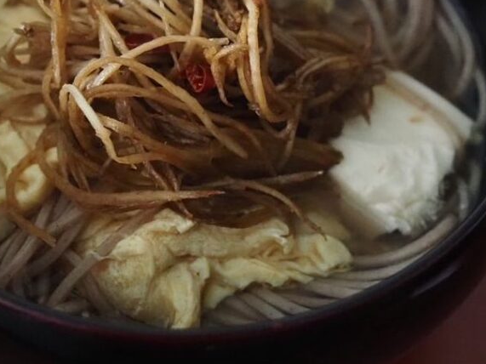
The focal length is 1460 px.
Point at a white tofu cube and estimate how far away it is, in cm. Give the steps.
Location: (399, 156)
Edge pixels: (369, 232), (425, 86)
Size in pixels = sqrt((425 - 369)^2 + (232 - 86)^2) = 156 px
Real size ≈ 3.0 cm
Distance = focal length * real size / size in pixels = 1460 * 3.0 / 156 = 28.1 cm
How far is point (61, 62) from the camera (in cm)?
26.6
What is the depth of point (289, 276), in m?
0.27
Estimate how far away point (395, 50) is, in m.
0.31
